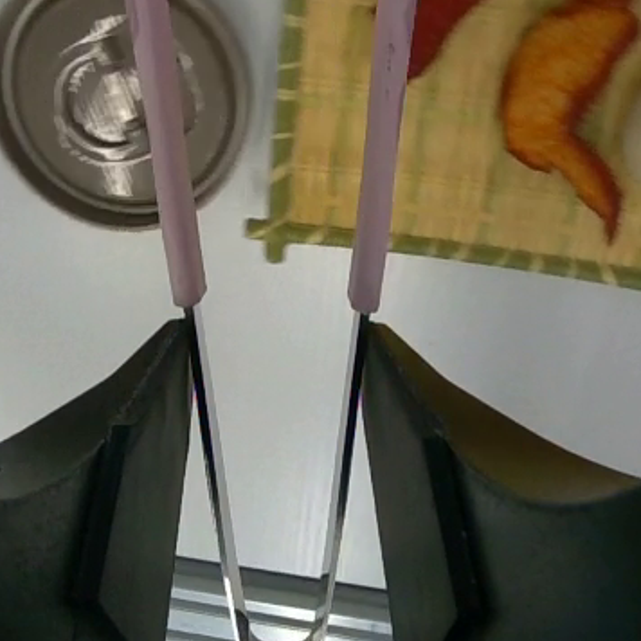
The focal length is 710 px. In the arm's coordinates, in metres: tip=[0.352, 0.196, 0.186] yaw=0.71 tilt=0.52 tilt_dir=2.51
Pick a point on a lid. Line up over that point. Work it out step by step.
Lid: at (67, 112)
Where the gripper would land: (330, 152)
Offset right in the image ≈ -0.117 m
Offset up in the image ≈ 0.015 m
Image right, in the arm's axes = (cos(yaw), sin(yaw)) = (cos(0.71), sin(0.71)) = (0.758, 0.652)
Image up, in the arm's axes = (-sin(yaw), cos(yaw)) = (-0.652, 0.758)
Move = offset right · image right + offset up · image up = -0.117 · (0.758, 0.652) + 0.015 · (-0.652, 0.758) = (-0.098, -0.065) m
New position = tip + move = (0.352, 0.196) + (-0.098, -0.065) = (0.254, 0.131) m
Length of the move = √((-0.098)² + (-0.065)²) = 0.118 m
Lined up to begin with (within 0.02 m)? 0.118 ≥ 0.02, so no
